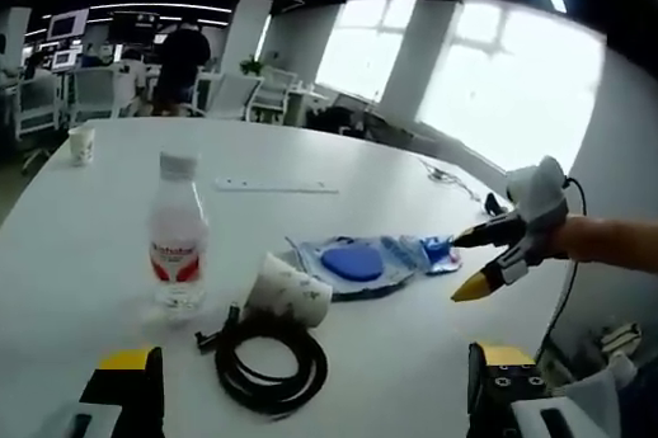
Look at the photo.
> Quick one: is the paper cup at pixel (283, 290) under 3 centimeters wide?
no
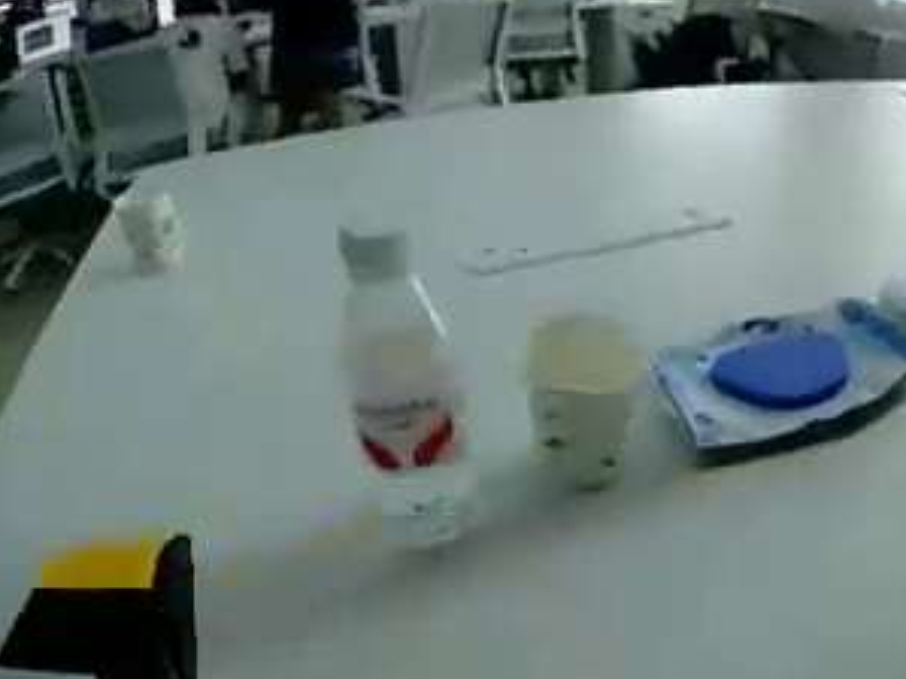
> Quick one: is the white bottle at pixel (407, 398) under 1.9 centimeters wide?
no
